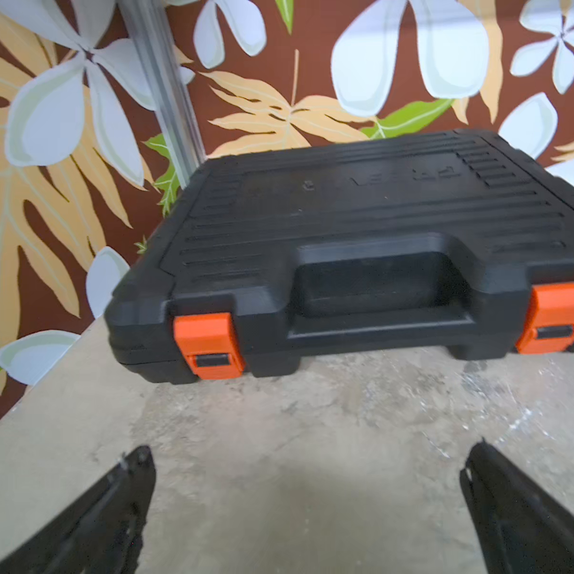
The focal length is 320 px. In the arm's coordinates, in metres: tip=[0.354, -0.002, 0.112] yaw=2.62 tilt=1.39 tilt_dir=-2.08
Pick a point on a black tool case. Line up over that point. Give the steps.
Black tool case: pixel (378, 258)
Spot straight below the gripper: (336, 572)
Error right in the picture ≈ 0.040 m
Error up in the picture ≈ 0.142 m
Picture right, in the arm's axes = (cos(yaw), sin(yaw)) = (cos(2.62), sin(2.62)) = (-0.867, 0.498)
Picture up, in the arm's axes = (-sin(yaw), cos(yaw)) = (-0.498, -0.867)
Move = error right · picture right + error up · picture up = 0.040 · (-0.867, 0.498) + 0.142 · (-0.498, -0.867) = (-0.105, -0.103) m
Goal = tip + move = (0.354, -0.002) + (-0.105, -0.103) = (0.249, -0.105) m
Length of the move = √((-0.105)² + (-0.103)²) = 0.147 m
Already lined up (within 0.02 m)? 0.147 ≥ 0.02, so no
